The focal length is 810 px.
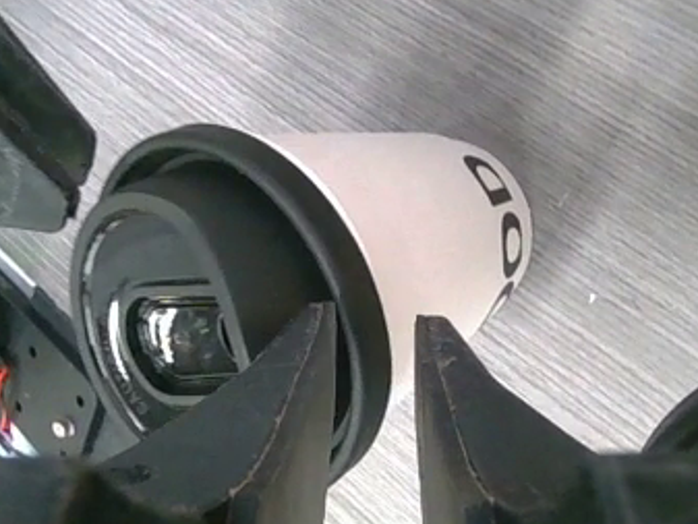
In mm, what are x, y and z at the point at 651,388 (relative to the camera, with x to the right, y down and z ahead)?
(93, 39, 246)

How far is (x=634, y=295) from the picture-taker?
0.243 metres

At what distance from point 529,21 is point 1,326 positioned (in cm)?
32.4

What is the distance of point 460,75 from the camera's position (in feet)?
0.852

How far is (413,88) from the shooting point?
0.270 meters

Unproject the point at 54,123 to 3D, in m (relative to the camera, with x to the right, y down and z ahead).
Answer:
(-0.069, -0.033, 0.191)

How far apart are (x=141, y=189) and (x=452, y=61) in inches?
5.04

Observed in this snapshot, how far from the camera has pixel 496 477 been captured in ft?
0.244

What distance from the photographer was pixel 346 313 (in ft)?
0.521

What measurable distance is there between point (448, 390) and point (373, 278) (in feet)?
0.215

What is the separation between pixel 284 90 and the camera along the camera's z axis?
0.303 m

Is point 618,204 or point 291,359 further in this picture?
point 618,204

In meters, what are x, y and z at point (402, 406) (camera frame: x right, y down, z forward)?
(0.020, 0.054, 0.305)

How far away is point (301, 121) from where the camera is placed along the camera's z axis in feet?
0.989

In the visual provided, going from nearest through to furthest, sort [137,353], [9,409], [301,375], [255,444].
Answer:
[255,444] → [301,375] → [137,353] → [9,409]

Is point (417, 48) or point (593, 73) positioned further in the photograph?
point (417, 48)

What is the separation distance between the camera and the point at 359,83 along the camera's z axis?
283 mm

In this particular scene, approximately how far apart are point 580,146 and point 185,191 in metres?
0.130

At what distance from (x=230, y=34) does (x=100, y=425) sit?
8.40 inches

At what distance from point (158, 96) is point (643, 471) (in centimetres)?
33.2

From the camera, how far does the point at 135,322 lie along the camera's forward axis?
187 millimetres

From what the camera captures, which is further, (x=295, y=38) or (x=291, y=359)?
(x=295, y=38)

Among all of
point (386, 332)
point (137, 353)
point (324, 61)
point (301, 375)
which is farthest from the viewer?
point (324, 61)
